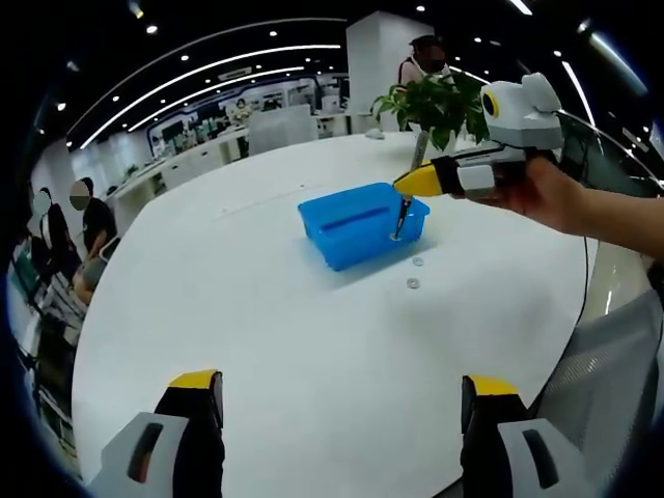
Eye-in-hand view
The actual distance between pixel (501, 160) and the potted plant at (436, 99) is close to 46.3 centimetres.
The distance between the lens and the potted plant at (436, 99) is 41.8 centimetres.
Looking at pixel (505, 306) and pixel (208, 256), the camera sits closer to pixel (505, 306).
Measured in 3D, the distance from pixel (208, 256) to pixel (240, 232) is 7.8 centimetres.
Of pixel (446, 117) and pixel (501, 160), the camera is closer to pixel (501, 160).
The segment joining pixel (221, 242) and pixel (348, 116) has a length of 248.0 centimetres.
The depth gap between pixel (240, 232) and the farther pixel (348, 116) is 175.7 centimetres.
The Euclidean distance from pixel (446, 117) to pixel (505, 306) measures 50.4 centimetres.
